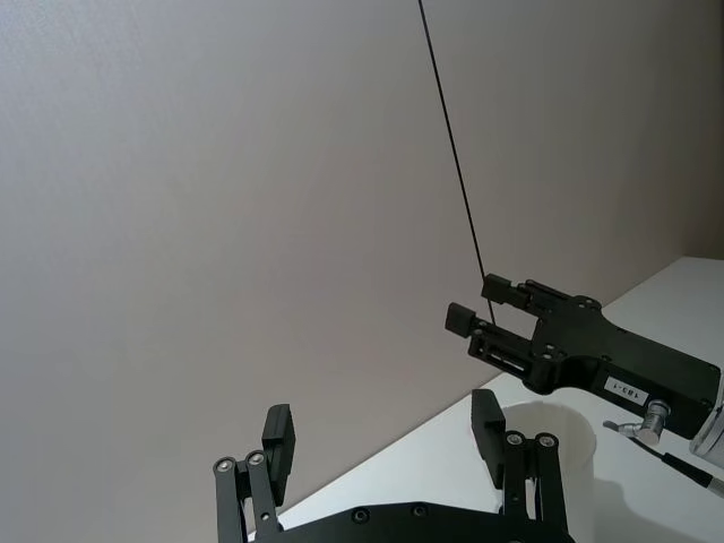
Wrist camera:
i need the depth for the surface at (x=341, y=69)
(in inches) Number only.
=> 17.9
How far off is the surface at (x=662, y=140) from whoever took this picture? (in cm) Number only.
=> 69.3
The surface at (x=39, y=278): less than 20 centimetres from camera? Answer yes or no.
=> No.
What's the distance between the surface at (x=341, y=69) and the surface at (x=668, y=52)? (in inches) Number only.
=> 21.3
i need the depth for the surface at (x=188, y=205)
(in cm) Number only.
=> 40.2
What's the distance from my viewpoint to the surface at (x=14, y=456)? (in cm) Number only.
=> 35.9
